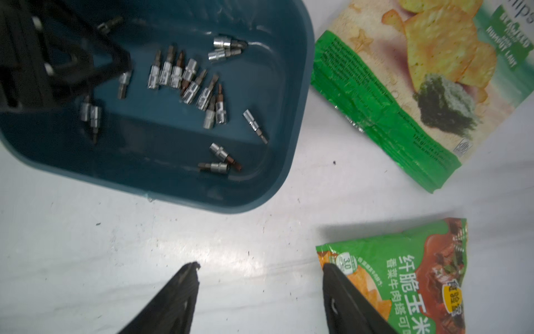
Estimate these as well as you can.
I'm aiming for the snack bag at 405,269: left or right from here? right
From this vantage point, how far off is the snack bag at 405,269 (inches)? 7.4 inches
